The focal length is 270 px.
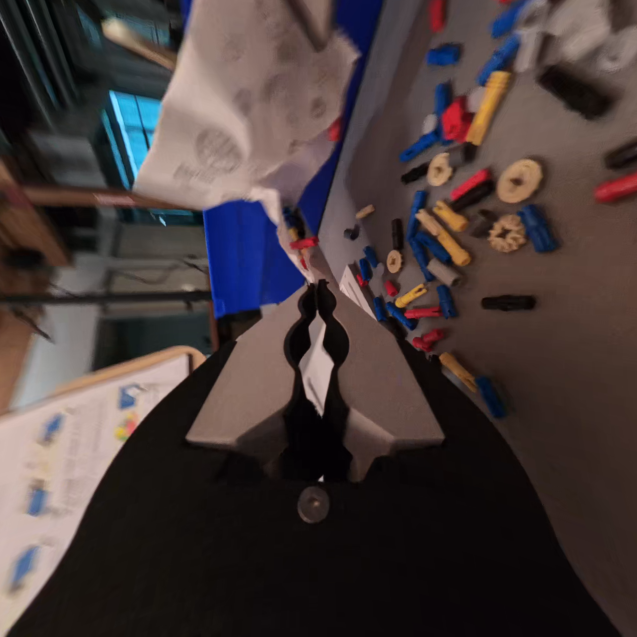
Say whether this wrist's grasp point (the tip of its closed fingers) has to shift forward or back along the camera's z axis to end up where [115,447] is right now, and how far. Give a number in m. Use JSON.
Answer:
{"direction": "forward", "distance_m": 0.152}

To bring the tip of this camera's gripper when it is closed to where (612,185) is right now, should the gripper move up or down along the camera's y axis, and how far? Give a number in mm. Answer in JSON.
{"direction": "up", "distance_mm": 19}

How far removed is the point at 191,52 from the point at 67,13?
8027mm

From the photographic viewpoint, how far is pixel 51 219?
13.701 feet

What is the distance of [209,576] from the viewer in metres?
0.041

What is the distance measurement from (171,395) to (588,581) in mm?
137

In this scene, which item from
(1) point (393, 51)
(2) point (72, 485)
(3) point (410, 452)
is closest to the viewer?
(3) point (410, 452)

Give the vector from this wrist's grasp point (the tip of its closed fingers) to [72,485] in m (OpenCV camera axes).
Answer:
(-0.268, 0.197, 0.139)

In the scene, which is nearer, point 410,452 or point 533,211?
point 410,452

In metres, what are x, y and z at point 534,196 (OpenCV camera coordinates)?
(0.070, -0.040, 0.087)

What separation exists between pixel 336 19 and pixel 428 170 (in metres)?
0.098

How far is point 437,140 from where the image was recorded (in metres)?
0.119

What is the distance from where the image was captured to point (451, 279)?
0.368 ft

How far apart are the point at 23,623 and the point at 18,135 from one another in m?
5.887

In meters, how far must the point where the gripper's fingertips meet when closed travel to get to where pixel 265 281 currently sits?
0.149

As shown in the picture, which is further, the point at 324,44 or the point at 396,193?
the point at 396,193

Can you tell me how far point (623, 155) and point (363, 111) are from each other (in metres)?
0.151

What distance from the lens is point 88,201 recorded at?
3557 millimetres

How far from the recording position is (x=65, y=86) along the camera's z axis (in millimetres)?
4327

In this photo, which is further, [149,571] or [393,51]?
[393,51]

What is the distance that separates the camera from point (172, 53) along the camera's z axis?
40.01 inches

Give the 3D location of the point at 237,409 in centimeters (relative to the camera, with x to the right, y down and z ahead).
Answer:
(-2.2, 2.4, 7.2)

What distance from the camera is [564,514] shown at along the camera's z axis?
0.086 metres

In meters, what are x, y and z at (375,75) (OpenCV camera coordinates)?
(0.034, -0.145, 0.159)

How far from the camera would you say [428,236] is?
124mm

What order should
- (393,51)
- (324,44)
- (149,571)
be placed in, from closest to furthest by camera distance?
1. (149,571)
2. (324,44)
3. (393,51)
